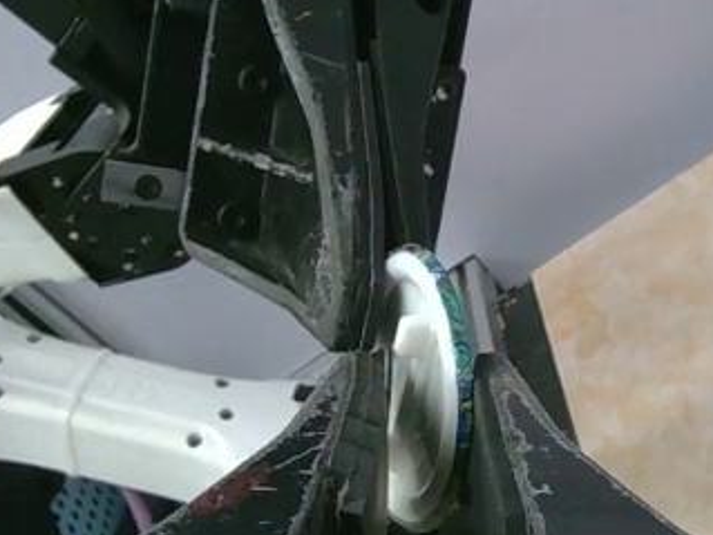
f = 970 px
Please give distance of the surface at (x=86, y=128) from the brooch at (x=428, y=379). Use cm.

roughly 24.0 centimeters

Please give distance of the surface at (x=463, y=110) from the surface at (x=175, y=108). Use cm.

roughly 51.2 centimeters

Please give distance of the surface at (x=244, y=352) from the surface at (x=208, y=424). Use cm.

roughly 37.2 centimeters

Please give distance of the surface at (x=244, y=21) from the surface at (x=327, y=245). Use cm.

roughly 7.1 centimeters

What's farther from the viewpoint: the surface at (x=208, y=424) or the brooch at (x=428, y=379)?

the surface at (x=208, y=424)

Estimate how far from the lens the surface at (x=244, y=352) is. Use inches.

roughly 33.3 inches

